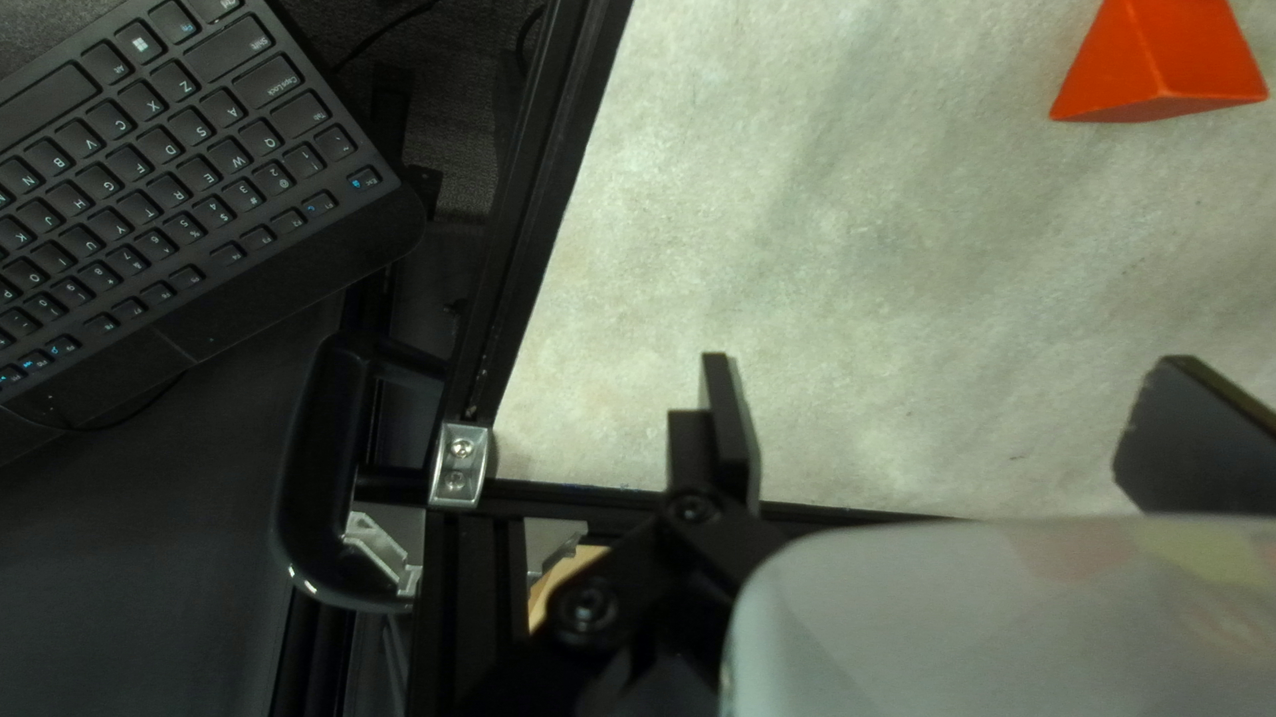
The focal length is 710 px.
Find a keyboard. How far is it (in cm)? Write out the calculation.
Position in the image: (197, 172)
Edges: (71, 37), (230, 342)
Span in the image = √((230 − 71)² + (342 − 37)²) = 344 px
True span ≈ 18.1 cm
Distance = focal length × true span / span in the image = 710 × 18.1 / 344 = 37.4 cm
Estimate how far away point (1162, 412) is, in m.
0.14
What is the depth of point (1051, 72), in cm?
23.1
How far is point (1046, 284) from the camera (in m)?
0.29
